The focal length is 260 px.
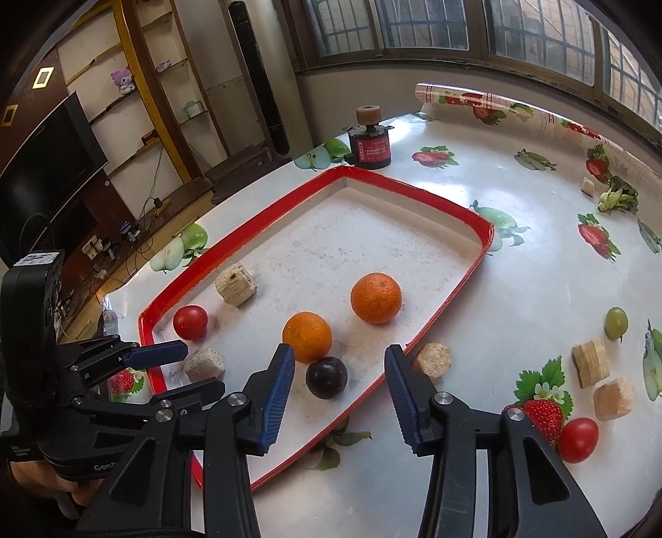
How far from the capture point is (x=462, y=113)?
40.8 cm

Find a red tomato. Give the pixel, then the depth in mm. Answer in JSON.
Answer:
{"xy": [190, 322], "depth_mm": 188}

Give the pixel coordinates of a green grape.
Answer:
(615, 323)

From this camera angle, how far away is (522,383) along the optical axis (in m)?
0.134

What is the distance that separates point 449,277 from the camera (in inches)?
7.82

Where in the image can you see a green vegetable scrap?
(617,200)

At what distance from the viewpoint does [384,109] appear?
1317mm

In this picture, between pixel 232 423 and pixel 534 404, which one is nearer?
pixel 232 423

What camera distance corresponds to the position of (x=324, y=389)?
144 mm

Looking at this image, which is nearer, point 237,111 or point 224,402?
point 224,402

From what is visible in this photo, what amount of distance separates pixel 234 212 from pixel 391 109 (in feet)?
4.816

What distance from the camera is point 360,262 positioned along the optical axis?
0.226 m

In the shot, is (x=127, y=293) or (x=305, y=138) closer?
(x=127, y=293)

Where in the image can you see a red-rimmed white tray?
(455, 286)

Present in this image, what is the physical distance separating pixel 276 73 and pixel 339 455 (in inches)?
78.60

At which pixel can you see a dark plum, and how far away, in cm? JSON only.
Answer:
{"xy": [326, 378], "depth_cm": 14.5}

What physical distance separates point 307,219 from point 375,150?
0.144 meters

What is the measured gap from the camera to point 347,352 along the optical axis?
17.8cm

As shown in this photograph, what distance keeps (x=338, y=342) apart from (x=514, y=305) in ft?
0.480

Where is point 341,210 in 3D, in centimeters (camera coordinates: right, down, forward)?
(0.5, -8.4, 28.1)

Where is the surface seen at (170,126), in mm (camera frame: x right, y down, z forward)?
(-1207, -1143, 1272)

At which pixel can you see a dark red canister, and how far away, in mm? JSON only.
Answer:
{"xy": [369, 151], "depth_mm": 317}

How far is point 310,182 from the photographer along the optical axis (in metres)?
0.284
